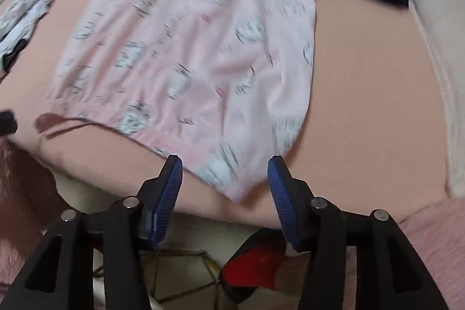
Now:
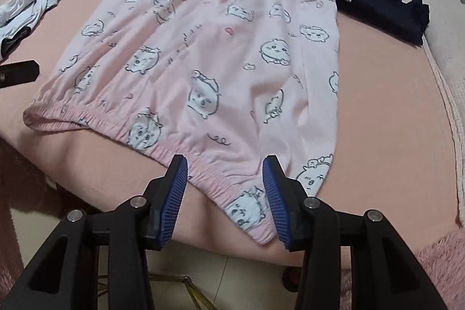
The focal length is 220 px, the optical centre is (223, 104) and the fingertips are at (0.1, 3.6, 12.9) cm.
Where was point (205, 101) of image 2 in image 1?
[186, 87]
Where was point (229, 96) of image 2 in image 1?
[207, 80]
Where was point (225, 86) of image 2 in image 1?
[203, 71]
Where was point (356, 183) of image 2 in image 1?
[331, 148]
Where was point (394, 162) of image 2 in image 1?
[375, 127]
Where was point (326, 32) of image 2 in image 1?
[302, 6]
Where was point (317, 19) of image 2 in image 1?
out of view
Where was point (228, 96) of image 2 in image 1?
[206, 79]
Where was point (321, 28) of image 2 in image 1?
[298, 2]
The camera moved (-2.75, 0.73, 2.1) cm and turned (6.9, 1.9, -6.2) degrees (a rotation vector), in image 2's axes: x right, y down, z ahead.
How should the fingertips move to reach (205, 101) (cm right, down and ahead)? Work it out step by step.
In image 1: (186, 87)
Lens distortion: small
Corrected for the turn = (186, 87) rotated by (-6.9, -1.9, 6.2) degrees = (179, 109)
Shift in x = 179 - 205 = -26 px
Pixels from centre = 179 - 223 = -44 px
Depth = (focal length * move right - pixels from centre * move ahead) / shift = (220 * (-2.75) - (-44) * 2.1) / (-26) = (-605 - (-92.4)) / (-26) = -512.6 / (-26) = 19.7 cm
Right of the camera = (x - centre x) * depth / focal length = (205 - 223) * 19.7 / 220 = -1.6 cm
Down from the camera = (y - centre y) * depth / focal length = (101 - 104) * 19.7 / 220 = -0.3 cm
Offset = (right, down, depth) - fingertips = (-1.6, -0.3, 19.7) - (0.1, 3.6, 12.9) = (-1.7, -3.9, 6.8) cm
If I closed now, would that point be between the fingertips? no
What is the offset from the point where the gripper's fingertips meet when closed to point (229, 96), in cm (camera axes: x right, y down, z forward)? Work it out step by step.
In image 1: (207, 80)
Lens distortion: small
Corrected for the turn = (207, 80) rotated by (-6.9, -1.9, 6.2) degrees = (201, 105)
Shift in x = 201 - 229 = -28 px
Pixels from centre = 201 - 223 = -22 px
Depth = (focal length * move right - pixels from centre * move ahead) / shift = (220 * (-2.75) - (-22) * 2.1) / (-28) = (-605 - (-46.2)) / (-28) = -558.8 / (-28) = 20.0 cm
Right of the camera = (x - centre x) * depth / focal length = (229 - 223) * 20.0 / 220 = 0.5 cm
Down from the camera = (y - centre y) * depth / focal length = (96 - 104) * 20.0 / 220 = -0.7 cm
Offset = (right, down, depth) - fingertips = (0.5, -0.7, 20.0) - (0.1, 3.6, 12.9) = (0.4, -4.3, 7.1) cm
If I closed now, would that point be between the fingertips? no
